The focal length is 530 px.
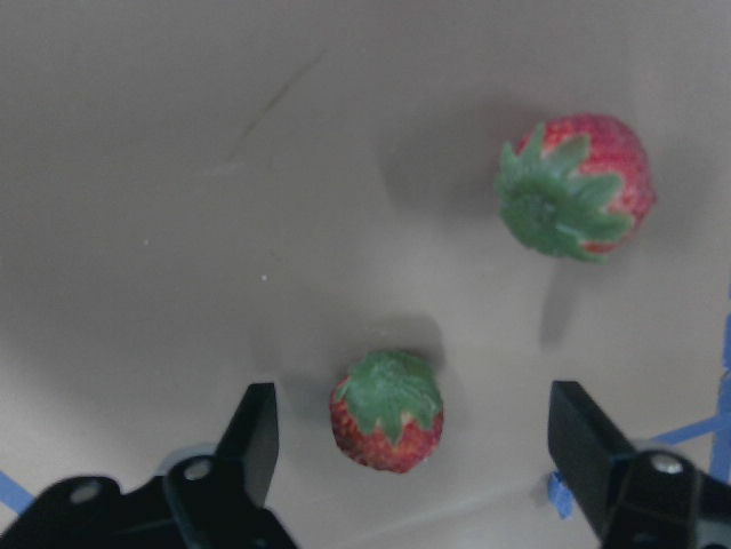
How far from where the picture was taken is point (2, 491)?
0.164m

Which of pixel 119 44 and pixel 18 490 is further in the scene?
pixel 18 490

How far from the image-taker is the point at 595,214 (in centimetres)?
10.2

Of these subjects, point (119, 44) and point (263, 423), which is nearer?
point (119, 44)

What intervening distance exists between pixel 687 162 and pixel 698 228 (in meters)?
0.023

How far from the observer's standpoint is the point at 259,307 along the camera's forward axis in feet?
0.457

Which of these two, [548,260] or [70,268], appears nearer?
[70,268]

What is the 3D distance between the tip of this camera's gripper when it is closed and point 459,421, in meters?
0.029

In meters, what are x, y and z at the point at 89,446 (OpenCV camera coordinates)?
(-0.085, 0.052, 0.159)

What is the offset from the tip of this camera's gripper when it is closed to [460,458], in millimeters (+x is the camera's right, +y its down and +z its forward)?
(20, 28, 33)

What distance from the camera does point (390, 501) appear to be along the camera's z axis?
201mm

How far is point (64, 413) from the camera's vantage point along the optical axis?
0.491ft

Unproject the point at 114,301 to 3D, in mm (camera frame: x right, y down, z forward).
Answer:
(-64, 7, 131)

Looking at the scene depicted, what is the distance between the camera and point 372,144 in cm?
11.9

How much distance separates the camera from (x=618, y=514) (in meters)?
0.082

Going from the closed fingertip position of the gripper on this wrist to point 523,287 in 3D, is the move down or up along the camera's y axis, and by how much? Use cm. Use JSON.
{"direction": "up", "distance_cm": 3.4}

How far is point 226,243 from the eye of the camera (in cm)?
12.7

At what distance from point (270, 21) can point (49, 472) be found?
0.148 meters

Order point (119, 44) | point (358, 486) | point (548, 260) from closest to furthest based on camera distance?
1. point (119, 44)
2. point (548, 260)
3. point (358, 486)

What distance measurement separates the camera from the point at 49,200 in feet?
0.376

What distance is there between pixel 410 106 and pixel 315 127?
0.021 m

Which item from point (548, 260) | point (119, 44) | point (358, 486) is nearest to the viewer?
point (119, 44)

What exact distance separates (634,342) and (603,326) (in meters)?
0.016

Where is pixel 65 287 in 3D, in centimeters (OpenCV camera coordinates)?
(-7.4, 0.4, 12.7)

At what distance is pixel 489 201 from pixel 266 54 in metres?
0.062

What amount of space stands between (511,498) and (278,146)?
170 mm

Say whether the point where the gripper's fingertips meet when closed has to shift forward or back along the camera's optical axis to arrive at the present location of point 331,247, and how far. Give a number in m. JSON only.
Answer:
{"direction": "back", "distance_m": 0.027}
